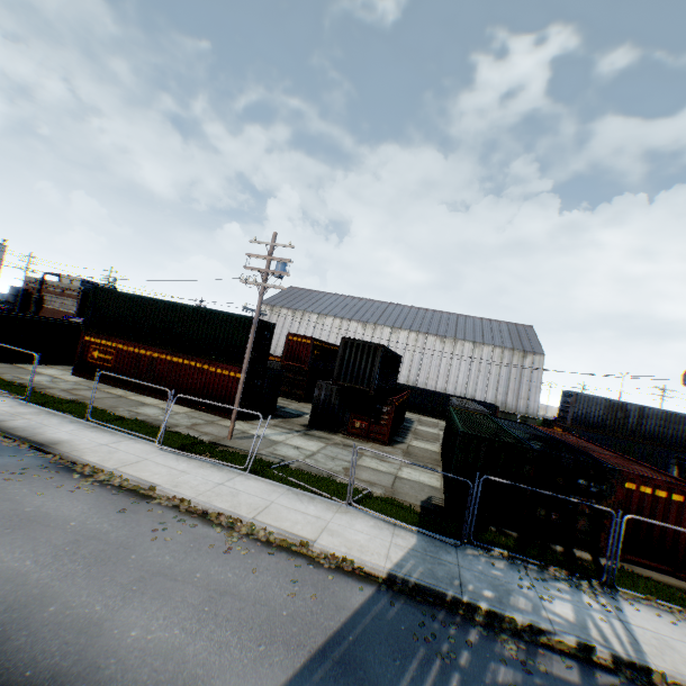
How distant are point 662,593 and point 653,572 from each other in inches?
68.9

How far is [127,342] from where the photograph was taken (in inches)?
895

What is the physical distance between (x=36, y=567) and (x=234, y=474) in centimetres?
626

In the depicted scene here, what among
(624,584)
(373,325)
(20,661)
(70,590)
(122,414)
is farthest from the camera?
(373,325)

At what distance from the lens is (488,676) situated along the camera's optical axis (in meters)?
6.40

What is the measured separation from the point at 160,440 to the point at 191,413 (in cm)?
538

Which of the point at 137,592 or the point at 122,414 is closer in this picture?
the point at 137,592

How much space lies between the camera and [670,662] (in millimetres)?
7484

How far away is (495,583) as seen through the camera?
914 centimetres

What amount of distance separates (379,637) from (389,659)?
490 mm

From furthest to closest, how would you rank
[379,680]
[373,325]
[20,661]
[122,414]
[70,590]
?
1. [373,325]
2. [122,414]
3. [70,590]
4. [379,680]
5. [20,661]

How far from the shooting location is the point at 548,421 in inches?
1347

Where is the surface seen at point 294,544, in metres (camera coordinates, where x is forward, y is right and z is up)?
(9.27, -1.25, -5.21)

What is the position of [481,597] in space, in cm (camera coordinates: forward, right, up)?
(839, 324, -595)

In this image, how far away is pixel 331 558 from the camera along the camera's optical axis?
9.01 metres

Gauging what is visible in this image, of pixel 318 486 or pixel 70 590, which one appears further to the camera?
pixel 318 486

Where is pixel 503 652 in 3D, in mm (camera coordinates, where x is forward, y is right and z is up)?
(7054, 3141, -6081)

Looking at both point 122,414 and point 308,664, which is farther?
point 122,414

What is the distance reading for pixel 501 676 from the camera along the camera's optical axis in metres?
6.46

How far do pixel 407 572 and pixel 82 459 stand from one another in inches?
402

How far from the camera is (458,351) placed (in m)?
56.0

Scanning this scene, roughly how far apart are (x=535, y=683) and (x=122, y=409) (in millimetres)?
18532

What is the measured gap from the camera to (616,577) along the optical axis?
10941 millimetres
